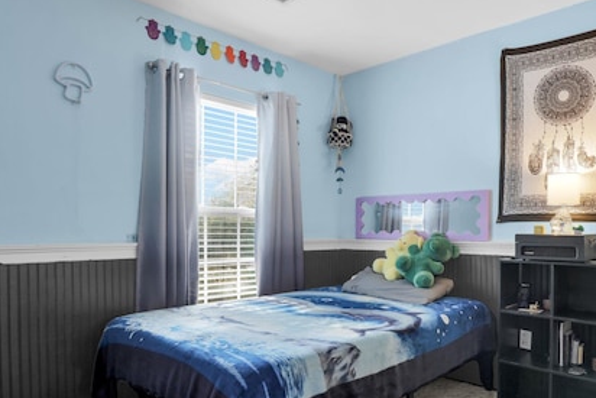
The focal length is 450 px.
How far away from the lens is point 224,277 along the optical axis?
346 cm

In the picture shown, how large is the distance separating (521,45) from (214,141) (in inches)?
91.5

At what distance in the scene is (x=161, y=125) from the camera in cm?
304

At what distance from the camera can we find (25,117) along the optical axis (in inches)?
105

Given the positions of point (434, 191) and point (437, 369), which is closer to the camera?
point (437, 369)

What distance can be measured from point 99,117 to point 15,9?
2.12ft

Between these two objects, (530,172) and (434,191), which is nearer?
(530,172)

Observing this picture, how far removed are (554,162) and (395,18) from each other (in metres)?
1.48

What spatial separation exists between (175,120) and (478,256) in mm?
2359

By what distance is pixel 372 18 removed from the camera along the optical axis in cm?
319

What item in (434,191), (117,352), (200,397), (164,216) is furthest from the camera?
(434,191)

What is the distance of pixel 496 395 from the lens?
2839 mm

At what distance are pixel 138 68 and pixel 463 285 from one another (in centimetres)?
275

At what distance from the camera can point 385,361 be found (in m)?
2.13

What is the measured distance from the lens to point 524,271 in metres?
2.89

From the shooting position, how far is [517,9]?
296 cm

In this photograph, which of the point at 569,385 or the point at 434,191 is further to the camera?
the point at 434,191

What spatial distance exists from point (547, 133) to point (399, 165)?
4.05 ft

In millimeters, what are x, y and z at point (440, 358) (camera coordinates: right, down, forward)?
(840, 937, 2497)

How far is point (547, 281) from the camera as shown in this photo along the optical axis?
2807 mm

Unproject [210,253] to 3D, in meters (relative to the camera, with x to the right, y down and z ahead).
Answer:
(-0.63, 0.42, 3.41)

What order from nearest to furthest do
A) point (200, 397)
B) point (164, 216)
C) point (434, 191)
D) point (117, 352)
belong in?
point (200, 397) < point (117, 352) < point (164, 216) < point (434, 191)

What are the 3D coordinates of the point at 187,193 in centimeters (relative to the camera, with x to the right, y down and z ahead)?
(-73, -3, 315)
